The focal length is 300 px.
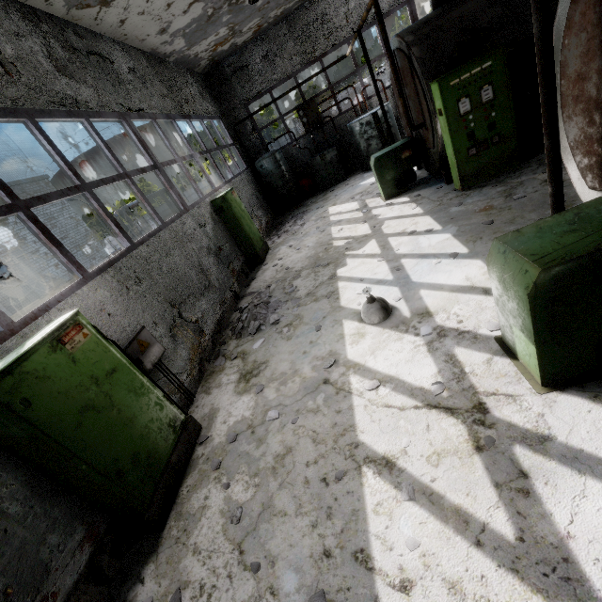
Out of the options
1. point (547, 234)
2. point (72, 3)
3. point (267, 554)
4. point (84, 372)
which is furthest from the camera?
point (72, 3)

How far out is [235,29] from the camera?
1116cm

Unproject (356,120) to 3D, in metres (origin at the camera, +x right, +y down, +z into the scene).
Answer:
(2.40, -7.84, 13.10)

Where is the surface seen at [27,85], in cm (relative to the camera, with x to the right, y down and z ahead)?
(-433, -342, 477)

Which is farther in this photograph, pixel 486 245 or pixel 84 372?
pixel 486 245

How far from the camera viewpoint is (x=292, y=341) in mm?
5520

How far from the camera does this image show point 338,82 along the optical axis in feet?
45.1

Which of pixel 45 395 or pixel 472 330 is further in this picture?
pixel 472 330

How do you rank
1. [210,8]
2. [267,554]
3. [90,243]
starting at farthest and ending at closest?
[90,243] → [210,8] → [267,554]

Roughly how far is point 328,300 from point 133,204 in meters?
37.5

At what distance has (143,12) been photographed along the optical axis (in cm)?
738

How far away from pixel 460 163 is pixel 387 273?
3525 mm

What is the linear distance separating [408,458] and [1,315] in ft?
15.1

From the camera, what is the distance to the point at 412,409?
131 inches

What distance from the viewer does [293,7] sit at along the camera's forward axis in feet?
39.9

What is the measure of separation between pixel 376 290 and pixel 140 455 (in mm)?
4399

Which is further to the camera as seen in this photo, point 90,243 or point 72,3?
point 90,243

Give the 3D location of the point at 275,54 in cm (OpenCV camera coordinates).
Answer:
(-114, -1090, 1329)

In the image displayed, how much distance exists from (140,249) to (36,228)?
1.72 m

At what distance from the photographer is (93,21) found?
6715 mm

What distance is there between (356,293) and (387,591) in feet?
14.0

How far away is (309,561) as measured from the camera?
2621 millimetres

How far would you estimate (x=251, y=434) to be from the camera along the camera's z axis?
4148 millimetres
